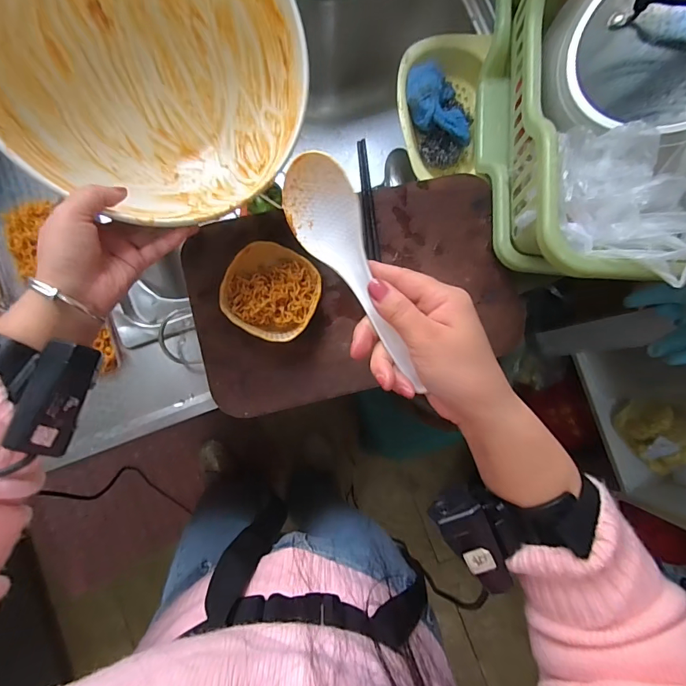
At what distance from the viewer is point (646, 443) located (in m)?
0.79

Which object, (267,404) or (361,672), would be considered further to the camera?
(267,404)

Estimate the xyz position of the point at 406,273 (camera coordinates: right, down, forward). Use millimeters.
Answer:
(42, -45, 269)

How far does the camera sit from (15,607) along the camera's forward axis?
113.8cm

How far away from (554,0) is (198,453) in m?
1.20

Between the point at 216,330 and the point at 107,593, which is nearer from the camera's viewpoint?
the point at 216,330

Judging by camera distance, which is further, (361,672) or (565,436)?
(565,436)

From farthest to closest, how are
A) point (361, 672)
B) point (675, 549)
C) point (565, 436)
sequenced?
point (565, 436) > point (675, 549) > point (361, 672)

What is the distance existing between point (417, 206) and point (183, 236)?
0.26 m

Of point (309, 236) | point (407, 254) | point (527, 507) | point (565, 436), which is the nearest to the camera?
point (527, 507)

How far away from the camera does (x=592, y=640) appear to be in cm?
24.0

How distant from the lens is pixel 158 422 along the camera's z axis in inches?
18.33

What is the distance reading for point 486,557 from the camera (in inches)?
10.36

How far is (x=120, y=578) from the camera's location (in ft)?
3.83

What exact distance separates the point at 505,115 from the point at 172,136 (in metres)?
0.40

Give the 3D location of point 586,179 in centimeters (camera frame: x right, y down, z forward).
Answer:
(21.5, -14.4, 36.4)

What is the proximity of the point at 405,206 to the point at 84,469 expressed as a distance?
115.1cm

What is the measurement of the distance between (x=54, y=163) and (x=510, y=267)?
1.459 ft

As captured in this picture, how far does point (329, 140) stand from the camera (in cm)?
72.0

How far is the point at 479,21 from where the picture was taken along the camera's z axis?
1.783ft

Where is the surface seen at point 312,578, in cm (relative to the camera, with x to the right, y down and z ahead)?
(-2.6, 20.2, 35.2)

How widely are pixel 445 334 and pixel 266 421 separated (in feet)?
3.50

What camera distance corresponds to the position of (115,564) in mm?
1172
